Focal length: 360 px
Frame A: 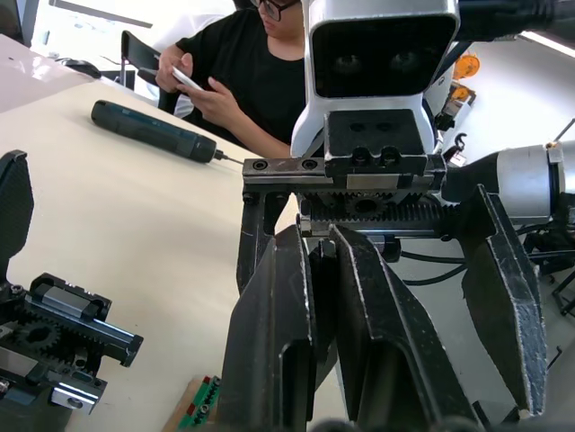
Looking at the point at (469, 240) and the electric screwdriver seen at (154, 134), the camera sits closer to the point at (469, 240).
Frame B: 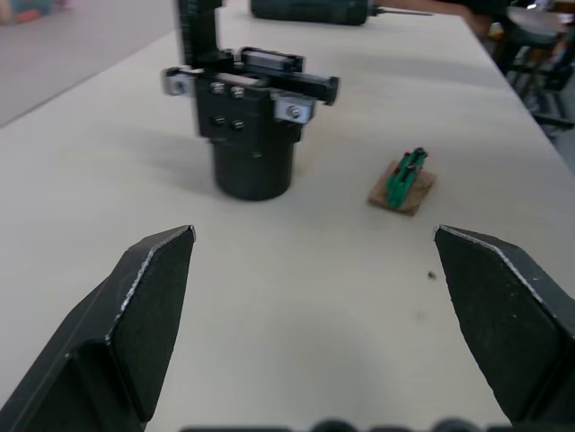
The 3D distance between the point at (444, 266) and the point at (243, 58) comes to fifteen centimetres.
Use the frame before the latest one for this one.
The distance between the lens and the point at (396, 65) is twelve centimetres.
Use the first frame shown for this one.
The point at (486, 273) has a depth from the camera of eleven centimetres.
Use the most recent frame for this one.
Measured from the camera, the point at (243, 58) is nineteen centimetres away.
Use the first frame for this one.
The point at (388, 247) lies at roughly fourteen centimetres from the camera.
